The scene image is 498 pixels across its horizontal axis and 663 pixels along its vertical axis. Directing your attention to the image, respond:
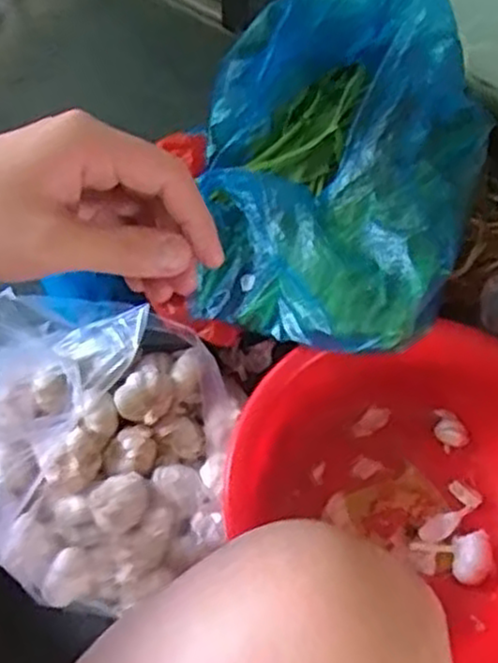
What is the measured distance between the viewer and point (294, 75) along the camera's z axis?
0.78 meters

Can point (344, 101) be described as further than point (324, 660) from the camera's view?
Yes

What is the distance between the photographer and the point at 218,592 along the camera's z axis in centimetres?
32.3

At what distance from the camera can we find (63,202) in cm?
31.6

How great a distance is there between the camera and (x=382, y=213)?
72.0 cm

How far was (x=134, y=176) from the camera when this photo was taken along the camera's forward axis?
0.32 metres

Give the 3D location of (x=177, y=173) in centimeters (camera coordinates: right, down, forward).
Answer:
(-3.1, -6.8, 31.9)

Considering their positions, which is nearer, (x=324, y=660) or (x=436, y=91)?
(x=324, y=660)

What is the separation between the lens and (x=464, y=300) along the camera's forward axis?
2.695 ft

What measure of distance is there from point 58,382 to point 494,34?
60.5cm

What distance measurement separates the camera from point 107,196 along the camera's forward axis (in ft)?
1.16

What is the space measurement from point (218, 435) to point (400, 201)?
0.29 meters

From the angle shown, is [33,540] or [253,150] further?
[253,150]

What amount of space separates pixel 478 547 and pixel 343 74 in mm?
515

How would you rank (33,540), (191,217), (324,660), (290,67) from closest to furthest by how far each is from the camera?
(324,660) → (191,217) → (33,540) → (290,67)

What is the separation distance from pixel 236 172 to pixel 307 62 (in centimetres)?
15.7

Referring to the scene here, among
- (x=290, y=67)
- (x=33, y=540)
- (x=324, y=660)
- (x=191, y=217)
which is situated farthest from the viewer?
(x=290, y=67)

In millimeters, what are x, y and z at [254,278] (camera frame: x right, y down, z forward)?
(5, -53, 743)

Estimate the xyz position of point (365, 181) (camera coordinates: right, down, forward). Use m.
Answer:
(0.111, -0.144, 0.715)

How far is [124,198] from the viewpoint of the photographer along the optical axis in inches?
14.07

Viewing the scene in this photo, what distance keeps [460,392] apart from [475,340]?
60 millimetres

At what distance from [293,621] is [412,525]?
20.64 inches

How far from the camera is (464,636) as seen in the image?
752 mm
